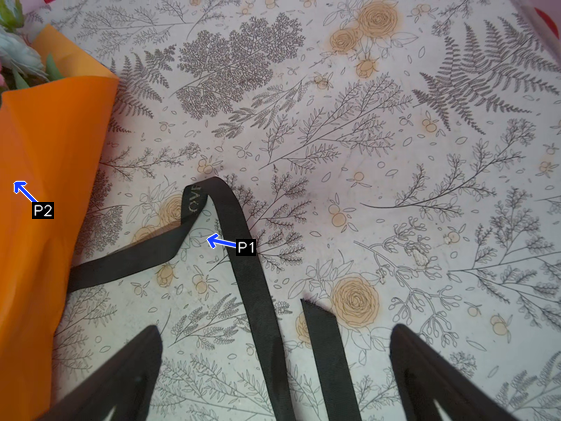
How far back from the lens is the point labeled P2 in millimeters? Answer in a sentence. The point labeled P2 appears at a camera distance of 182 millimeters.
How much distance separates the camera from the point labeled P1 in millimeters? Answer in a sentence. From where the picture was taken, the point labeled P1 is about 227 millimeters away.
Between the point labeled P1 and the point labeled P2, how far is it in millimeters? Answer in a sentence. The 3D distance between the point labeled P2 and the point labeled P1 comes to 154 millimeters.
